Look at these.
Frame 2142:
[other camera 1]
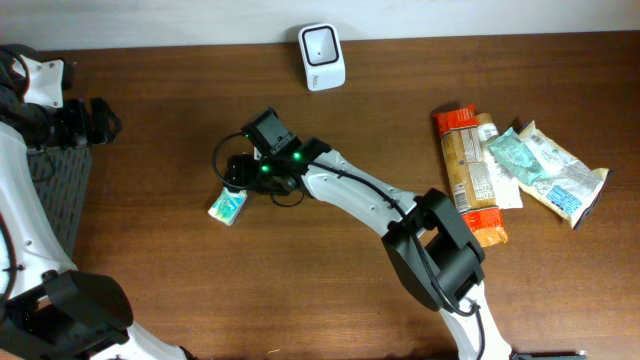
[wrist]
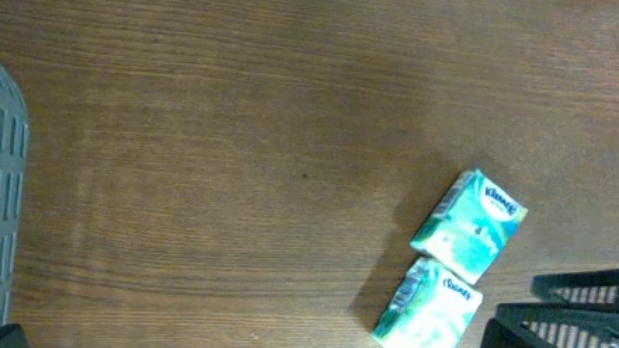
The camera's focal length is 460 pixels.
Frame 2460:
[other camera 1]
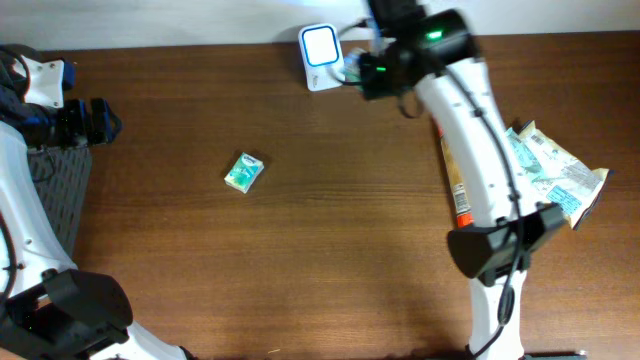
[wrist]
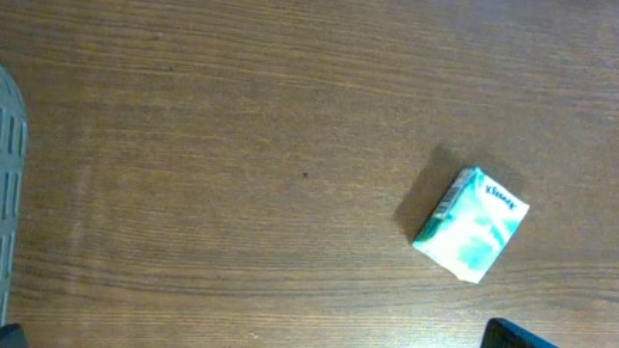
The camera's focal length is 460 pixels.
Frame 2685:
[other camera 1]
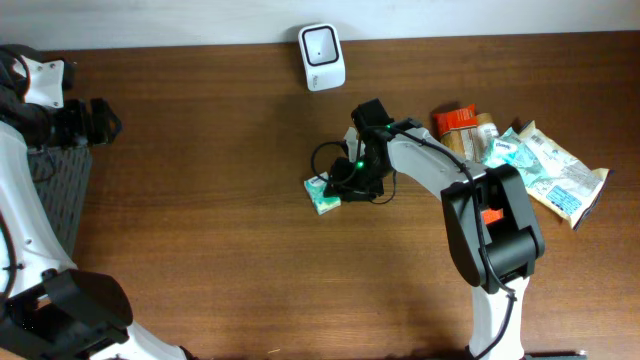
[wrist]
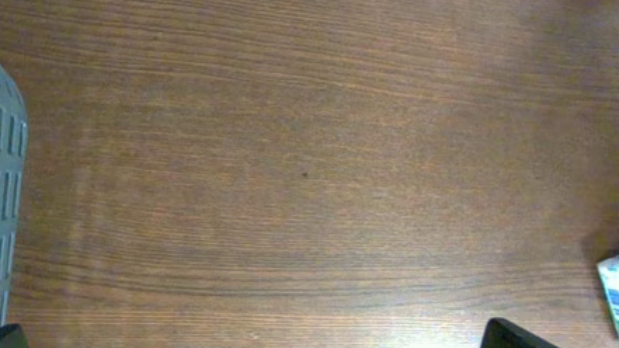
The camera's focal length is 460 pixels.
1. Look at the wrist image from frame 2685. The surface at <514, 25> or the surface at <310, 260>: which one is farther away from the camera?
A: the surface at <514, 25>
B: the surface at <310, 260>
A
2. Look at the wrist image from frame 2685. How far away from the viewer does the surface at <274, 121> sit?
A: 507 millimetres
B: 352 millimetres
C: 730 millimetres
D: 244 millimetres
B
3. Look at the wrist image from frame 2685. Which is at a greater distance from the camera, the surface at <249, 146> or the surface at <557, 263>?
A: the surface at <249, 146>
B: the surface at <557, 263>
B
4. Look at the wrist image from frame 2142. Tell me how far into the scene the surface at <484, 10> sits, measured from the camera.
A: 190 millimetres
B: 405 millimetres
B
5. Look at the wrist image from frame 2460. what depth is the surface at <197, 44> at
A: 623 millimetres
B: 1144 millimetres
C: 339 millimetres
C
